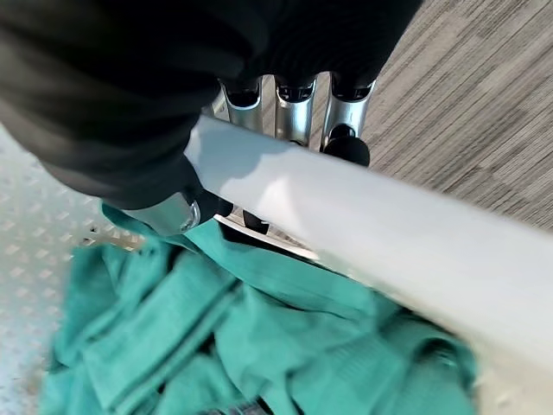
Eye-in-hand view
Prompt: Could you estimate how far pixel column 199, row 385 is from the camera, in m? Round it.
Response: 0.14

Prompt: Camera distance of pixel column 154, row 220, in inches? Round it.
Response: 4

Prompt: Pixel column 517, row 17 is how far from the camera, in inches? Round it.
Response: 26

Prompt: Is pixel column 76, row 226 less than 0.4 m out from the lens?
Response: Yes.

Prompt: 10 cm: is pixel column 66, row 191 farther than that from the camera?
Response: Yes.

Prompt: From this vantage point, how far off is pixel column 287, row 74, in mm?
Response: 78

